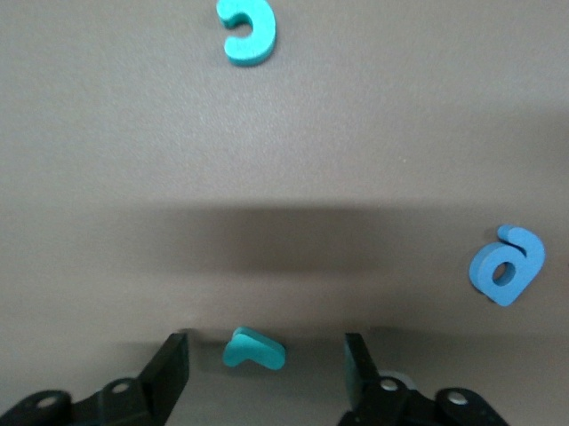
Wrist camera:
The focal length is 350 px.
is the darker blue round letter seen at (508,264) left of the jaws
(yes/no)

no

